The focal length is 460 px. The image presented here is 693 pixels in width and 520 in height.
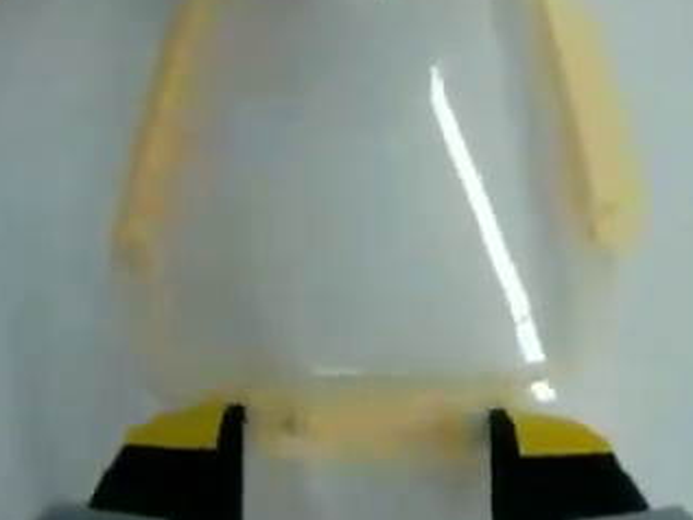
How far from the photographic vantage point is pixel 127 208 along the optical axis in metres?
0.148

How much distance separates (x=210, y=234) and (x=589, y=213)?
0.413 ft

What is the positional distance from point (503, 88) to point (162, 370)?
153mm

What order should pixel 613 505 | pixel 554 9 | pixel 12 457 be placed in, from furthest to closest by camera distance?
pixel 554 9
pixel 12 457
pixel 613 505

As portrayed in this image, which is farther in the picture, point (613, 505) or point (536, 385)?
point (536, 385)

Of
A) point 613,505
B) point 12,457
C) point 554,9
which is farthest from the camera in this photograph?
point 554,9

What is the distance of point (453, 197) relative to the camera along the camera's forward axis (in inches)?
5.65

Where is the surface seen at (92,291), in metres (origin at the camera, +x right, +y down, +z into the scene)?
(-0.086, 0.013, 0.140)

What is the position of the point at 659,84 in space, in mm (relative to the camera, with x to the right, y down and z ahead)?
(136, -73, 155)

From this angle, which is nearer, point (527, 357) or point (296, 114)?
point (527, 357)

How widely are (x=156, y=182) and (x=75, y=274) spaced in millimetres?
44

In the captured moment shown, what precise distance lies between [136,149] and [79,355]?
77 mm

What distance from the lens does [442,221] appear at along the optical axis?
142 mm

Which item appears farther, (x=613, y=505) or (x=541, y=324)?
(x=541, y=324)

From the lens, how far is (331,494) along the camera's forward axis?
120mm

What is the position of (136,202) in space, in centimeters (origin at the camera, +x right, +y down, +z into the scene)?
(-7.3, -1.9, 14.8)

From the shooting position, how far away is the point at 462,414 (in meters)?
0.125

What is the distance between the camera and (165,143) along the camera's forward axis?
154 millimetres

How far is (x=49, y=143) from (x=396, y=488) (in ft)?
0.596

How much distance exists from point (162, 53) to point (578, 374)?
0.643 ft

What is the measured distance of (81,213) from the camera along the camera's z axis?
0.148 metres

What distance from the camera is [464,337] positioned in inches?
5.16

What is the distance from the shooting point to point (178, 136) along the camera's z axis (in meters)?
0.155
